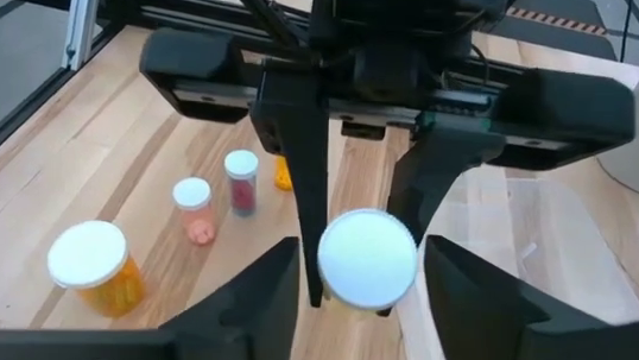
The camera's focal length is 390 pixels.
What is the distance between the camera and the point at 261,354? around 77 millimeters
What is the distance between the camera and the cap seen at 368,257? around 102 millimeters
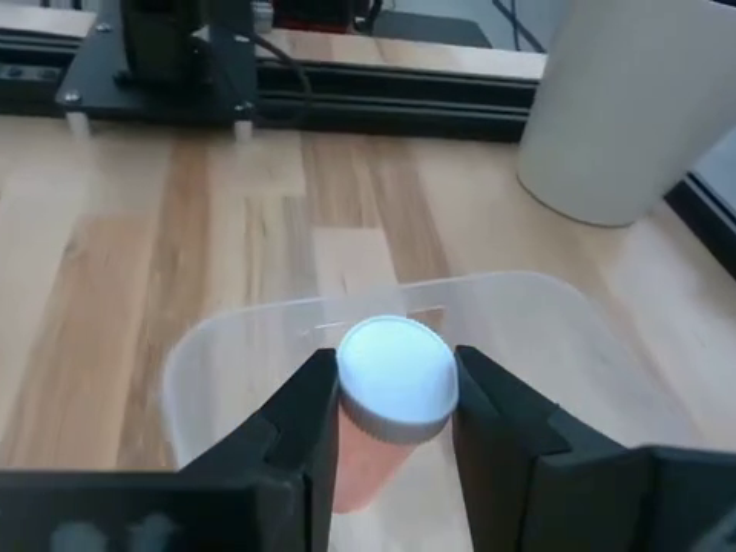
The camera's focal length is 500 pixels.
What is the distance between the camera and the white cap seen at 396,373? around 103 millimeters
What is the distance between the camera and the point at 216,216? around 284 millimeters
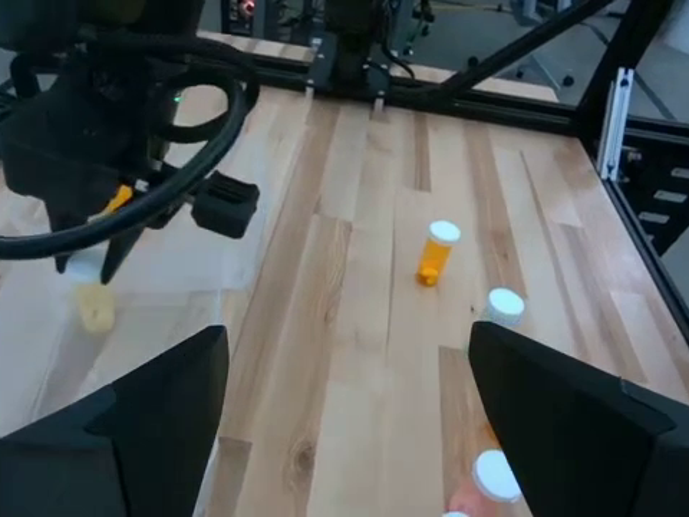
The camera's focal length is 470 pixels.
What is the distance between the camera and the point at 220,305? around 399 millimeters
What is the distance between the camera and the medicine bottle seen at 95,305? around 374 millimeters
